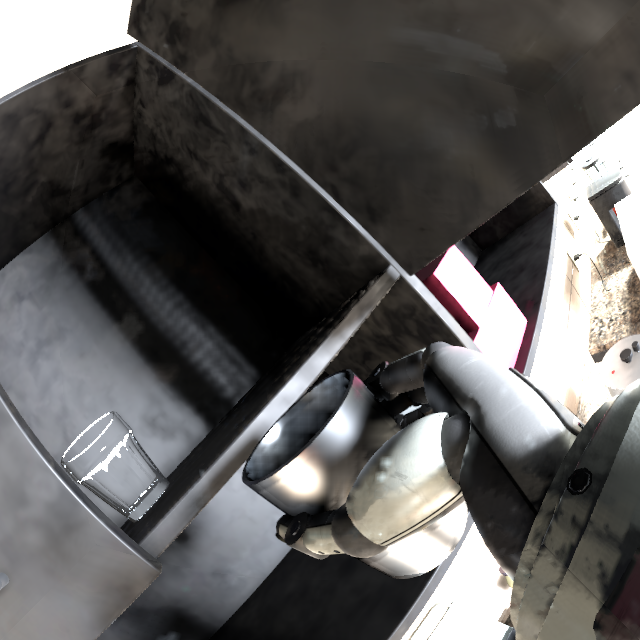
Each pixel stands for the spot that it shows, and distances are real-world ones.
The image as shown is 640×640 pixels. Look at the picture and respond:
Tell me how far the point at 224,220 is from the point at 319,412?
33.5 centimetres

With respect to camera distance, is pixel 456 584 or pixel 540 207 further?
pixel 540 207

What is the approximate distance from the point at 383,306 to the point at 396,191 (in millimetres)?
137

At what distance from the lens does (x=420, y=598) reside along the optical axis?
19.8 cm

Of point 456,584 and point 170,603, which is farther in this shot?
point 456,584

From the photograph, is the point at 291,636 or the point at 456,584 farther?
the point at 456,584

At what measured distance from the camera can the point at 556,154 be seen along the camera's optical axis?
144mm

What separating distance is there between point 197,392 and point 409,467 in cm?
41.8

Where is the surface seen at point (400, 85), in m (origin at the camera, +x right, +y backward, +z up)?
(0.052, -0.174, 0.153)

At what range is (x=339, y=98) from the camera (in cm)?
20.4

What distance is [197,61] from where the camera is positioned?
0.790ft

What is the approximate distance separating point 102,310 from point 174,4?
0.405m

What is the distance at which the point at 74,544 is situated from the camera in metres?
0.117

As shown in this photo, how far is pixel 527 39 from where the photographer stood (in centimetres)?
10.9

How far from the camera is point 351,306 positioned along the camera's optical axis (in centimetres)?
27.4

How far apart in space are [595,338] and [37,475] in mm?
1527

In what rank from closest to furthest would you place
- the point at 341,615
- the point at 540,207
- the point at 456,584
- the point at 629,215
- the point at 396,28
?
the point at 396,28, the point at 341,615, the point at 456,584, the point at 540,207, the point at 629,215

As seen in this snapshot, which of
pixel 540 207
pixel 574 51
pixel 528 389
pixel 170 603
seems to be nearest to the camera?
pixel 528 389

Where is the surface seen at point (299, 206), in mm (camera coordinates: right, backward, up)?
(-21, -318, 113)

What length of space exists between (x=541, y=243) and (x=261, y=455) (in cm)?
64.1

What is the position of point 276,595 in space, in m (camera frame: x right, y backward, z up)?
(-0.056, -0.323, -0.357)

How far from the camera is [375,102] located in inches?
7.58

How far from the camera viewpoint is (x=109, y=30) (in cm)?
45.3
